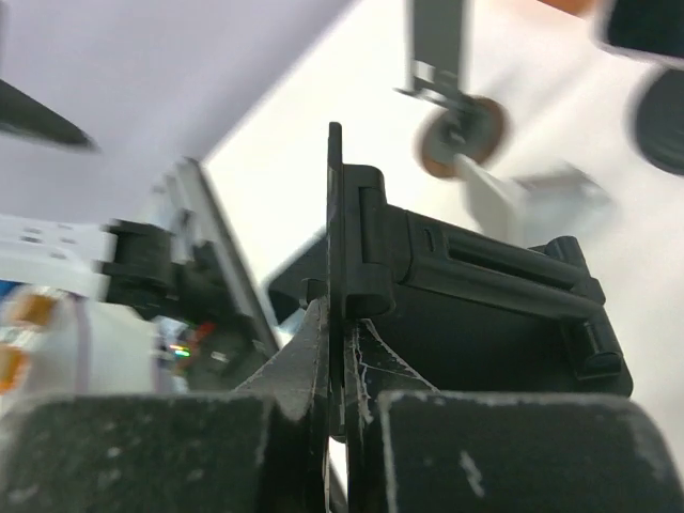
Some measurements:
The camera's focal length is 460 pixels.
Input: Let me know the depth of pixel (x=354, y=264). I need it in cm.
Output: 11.6cm
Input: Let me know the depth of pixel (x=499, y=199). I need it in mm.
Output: 299mm
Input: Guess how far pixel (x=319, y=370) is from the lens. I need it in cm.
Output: 8.9cm
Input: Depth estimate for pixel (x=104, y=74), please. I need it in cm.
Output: 64.7cm
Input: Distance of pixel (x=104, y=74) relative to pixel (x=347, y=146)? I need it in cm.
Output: 37.6cm
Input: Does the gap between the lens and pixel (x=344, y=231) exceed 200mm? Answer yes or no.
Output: no
